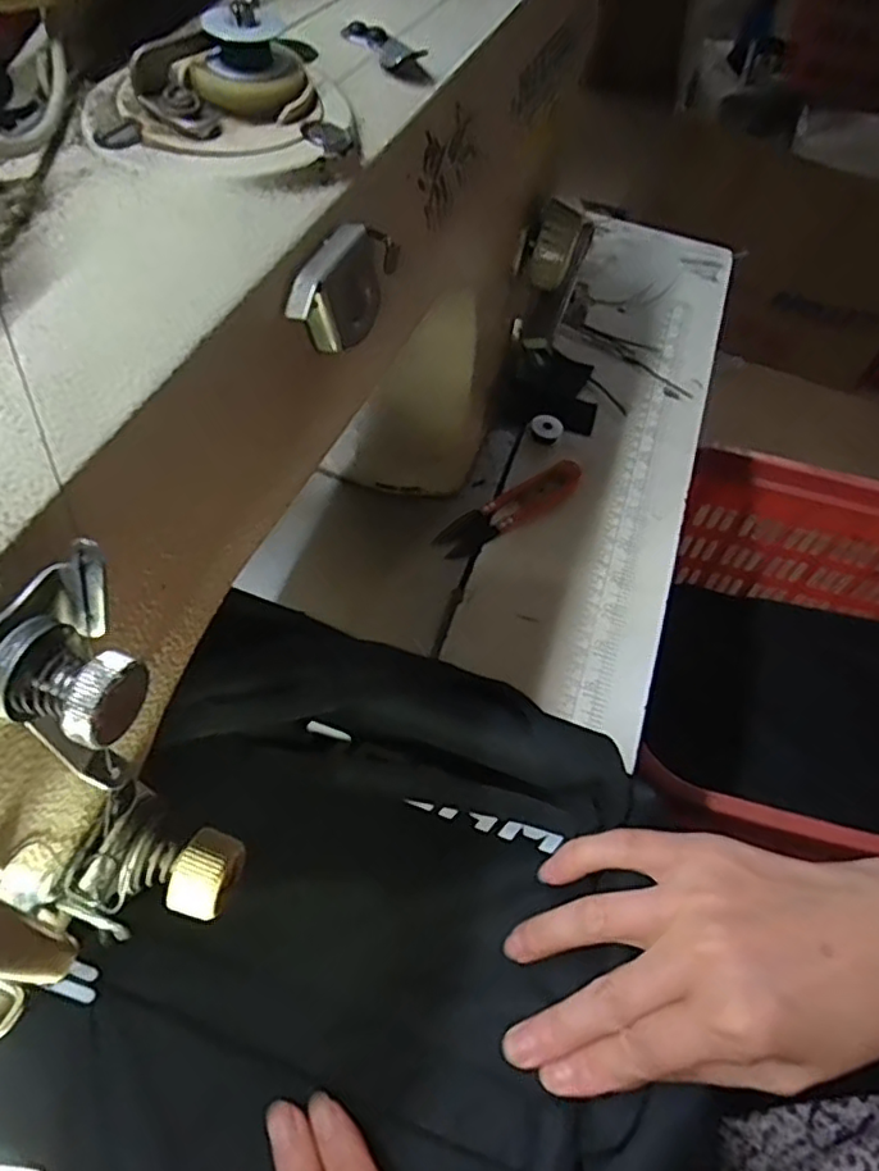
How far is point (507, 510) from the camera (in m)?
0.427
